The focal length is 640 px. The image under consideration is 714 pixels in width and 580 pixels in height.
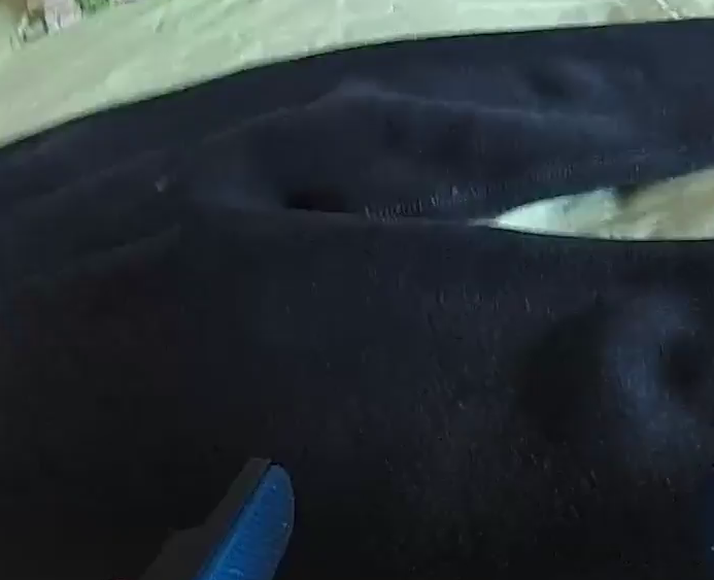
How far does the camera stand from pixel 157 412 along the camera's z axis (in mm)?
175

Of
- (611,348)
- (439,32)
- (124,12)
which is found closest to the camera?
(611,348)

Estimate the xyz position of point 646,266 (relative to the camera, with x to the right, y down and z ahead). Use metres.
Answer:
(0.089, -0.008, 0.181)

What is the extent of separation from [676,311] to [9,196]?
297 millimetres

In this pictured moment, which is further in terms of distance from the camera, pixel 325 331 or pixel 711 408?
pixel 325 331

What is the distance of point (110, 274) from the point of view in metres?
0.217

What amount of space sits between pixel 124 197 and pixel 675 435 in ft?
0.725

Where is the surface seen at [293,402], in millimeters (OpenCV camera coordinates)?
(-18, 30, 170)

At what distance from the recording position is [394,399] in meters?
0.167

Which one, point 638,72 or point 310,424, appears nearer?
point 310,424

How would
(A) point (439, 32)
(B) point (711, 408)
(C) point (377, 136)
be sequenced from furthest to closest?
(A) point (439, 32) → (C) point (377, 136) → (B) point (711, 408)

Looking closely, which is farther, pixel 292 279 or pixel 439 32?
pixel 439 32

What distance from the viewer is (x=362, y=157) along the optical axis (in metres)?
0.244

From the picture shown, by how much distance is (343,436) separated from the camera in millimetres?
162

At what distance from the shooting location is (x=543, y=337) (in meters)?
0.171

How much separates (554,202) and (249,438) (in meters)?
0.141

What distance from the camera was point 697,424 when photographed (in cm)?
14.1

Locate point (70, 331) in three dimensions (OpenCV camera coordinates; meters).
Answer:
(-0.099, 0.013, 0.202)

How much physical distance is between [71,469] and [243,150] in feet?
0.468

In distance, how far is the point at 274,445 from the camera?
0.163 meters

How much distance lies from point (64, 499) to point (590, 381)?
0.151 m

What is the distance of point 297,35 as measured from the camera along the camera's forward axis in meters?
0.386
